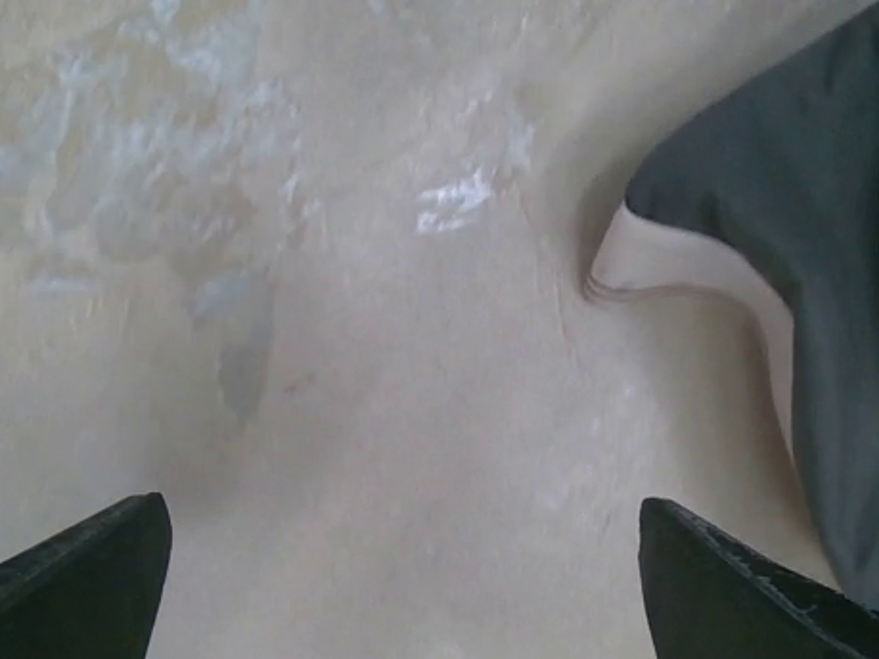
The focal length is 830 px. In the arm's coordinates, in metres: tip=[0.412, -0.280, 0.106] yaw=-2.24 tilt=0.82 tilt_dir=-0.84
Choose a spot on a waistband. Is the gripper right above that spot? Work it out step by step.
Waistband: pixel (692, 278)
Going straight down, the gripper lands at: (357, 450)
Offset right in the image ≈ 0.096 m
Offset up in the image ≈ 0.051 m
Image right, in the arm's axes = (cos(yaw), sin(yaw)) = (cos(-2.24), sin(-2.24)) = (-0.620, -0.784)
Image up, in the arm's axes = (-sin(yaw), cos(yaw)) = (0.784, -0.620)
Move = offset right × image right + offset up × image up = 0.096 × (-0.620, -0.784) + 0.051 × (0.784, -0.620) = (-0.020, -0.107) m
Goal = tip + move = (0.412, -0.280) + (-0.020, -0.107) = (0.392, -0.387) m
Length of the move = √((-0.020)² + (-0.107)²) = 0.109 m
Lined up (within 0.02 m)? 0.109 ≥ 0.02, so no
